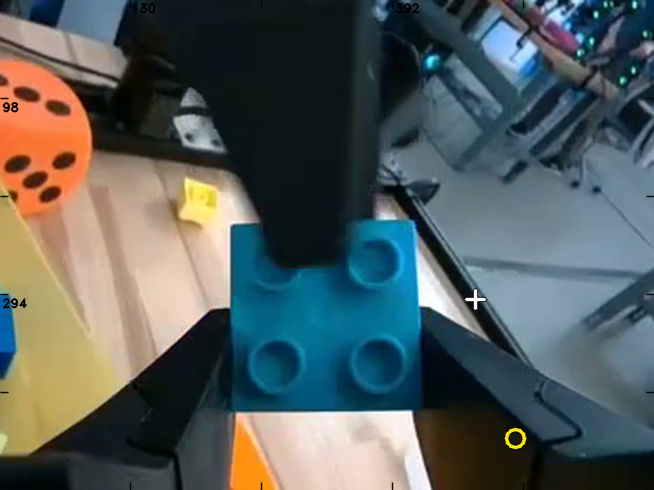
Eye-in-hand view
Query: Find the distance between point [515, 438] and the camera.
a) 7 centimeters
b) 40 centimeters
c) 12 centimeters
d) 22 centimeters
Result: a)
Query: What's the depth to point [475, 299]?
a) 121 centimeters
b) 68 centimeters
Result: b)
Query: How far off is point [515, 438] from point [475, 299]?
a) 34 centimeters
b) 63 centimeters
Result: b)
